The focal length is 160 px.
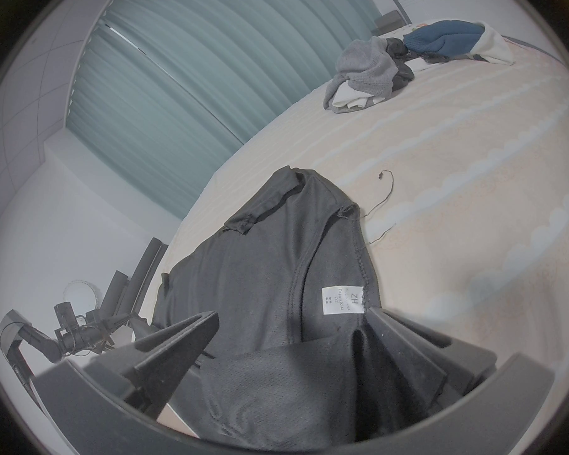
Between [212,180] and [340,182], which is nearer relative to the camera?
[340,182]

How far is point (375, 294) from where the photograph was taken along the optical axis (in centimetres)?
8.9

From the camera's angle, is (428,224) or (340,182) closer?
(428,224)

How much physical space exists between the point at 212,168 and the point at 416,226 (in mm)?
2003

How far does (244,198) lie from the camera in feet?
1.22

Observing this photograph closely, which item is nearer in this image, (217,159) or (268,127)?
(268,127)

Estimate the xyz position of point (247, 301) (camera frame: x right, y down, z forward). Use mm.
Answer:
(-40, 80, 164)

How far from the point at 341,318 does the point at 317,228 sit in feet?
0.27

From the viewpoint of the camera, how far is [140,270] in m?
1.55

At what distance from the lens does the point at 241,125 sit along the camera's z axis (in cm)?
137.1

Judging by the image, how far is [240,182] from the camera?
1.610ft

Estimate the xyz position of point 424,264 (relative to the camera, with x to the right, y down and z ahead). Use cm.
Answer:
(8.9, 2.3, 8.2)

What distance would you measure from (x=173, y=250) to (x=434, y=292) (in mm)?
889

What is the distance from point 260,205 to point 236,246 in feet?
0.25

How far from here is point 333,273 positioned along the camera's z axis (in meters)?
0.12

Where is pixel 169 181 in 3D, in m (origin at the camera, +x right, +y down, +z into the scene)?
(-1.513, -0.616, 1.844)

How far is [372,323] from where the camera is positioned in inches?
2.97

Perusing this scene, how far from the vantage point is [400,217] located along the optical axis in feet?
0.36

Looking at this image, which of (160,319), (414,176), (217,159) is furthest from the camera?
(217,159)

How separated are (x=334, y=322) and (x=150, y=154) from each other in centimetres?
234.0

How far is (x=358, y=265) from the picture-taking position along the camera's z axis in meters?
0.11

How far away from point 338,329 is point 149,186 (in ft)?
8.74

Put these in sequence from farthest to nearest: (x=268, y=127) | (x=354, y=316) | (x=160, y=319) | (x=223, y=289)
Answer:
(x=268, y=127), (x=160, y=319), (x=223, y=289), (x=354, y=316)
